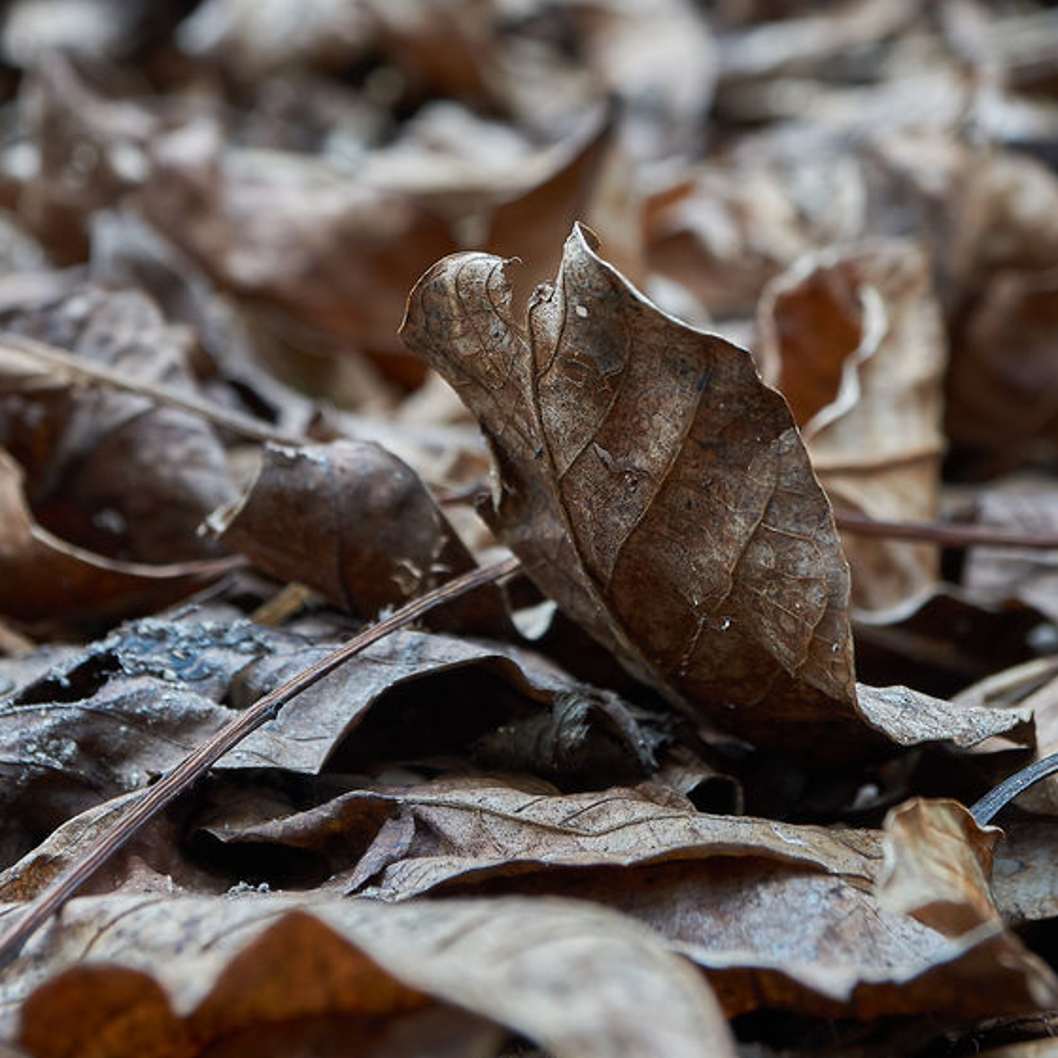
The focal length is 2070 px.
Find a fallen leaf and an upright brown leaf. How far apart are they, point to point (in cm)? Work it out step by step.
Fallen leaf: at (125, 733), depth ≈ 20.8 cm
Upright brown leaf: at (669, 503), depth ≈ 19.8 cm
Difference across the image ≈ 5.9 cm
Depth difference = 20.8 - 19.8 = 1.0 cm
Straight-line distance = √(difference across the image² + depth difference²) = √(5.9² + 1.0²) = 6.0 cm
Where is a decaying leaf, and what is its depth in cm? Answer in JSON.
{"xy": [696, 890], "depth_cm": 18.6}
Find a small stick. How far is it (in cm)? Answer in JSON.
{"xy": [189, 773], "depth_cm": 19.6}
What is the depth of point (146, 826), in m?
0.198
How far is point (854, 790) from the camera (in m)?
0.213
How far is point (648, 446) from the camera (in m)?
0.196
